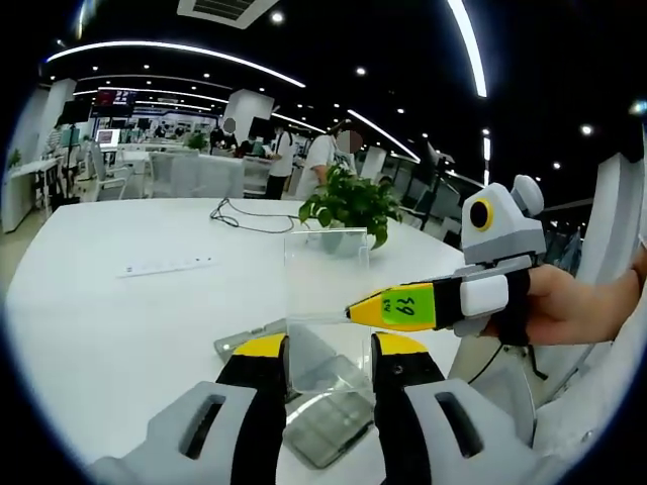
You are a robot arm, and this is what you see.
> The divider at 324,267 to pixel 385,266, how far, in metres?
0.700 meters.
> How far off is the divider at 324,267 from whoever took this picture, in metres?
0.142 meters.
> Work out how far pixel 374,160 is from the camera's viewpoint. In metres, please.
5.259 meters.
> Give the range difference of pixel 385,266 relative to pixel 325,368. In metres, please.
0.689 meters.
